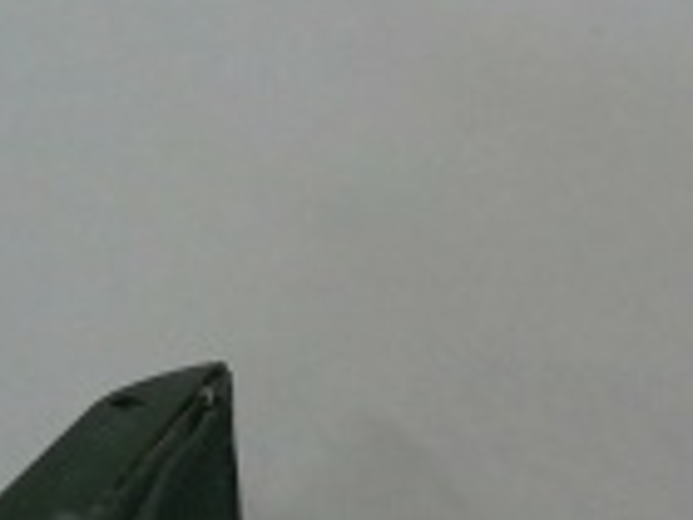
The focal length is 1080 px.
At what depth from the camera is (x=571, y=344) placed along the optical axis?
0.116 metres

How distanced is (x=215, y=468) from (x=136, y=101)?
0.234 ft

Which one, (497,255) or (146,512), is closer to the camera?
(146,512)

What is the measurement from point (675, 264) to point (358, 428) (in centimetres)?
4.1

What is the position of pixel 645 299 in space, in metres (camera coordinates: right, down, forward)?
(0.034, 0.004, 0.118)

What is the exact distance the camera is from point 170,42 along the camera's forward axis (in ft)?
0.497

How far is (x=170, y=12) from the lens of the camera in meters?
0.155

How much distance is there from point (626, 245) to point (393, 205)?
0.028m

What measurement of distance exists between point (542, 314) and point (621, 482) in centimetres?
2.2

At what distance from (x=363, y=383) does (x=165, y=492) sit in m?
0.045

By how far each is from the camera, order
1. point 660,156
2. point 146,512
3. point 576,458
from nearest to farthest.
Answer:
point 146,512, point 576,458, point 660,156

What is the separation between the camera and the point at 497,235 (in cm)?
12.6

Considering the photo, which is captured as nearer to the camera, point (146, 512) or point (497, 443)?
point (146, 512)

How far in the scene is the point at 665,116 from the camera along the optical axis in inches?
5.25

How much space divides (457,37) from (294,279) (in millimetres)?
43

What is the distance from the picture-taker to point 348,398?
116mm

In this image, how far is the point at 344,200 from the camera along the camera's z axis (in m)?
0.132

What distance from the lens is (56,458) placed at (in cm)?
7.6

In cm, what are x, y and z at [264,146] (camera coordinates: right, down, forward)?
(-0.9, -1.4, 13.8)

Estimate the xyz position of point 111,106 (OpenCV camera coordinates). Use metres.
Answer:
(-0.029, -0.019, 0.146)

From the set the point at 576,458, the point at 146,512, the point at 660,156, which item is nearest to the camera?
the point at 146,512

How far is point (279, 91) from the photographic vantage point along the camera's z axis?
14.4 cm
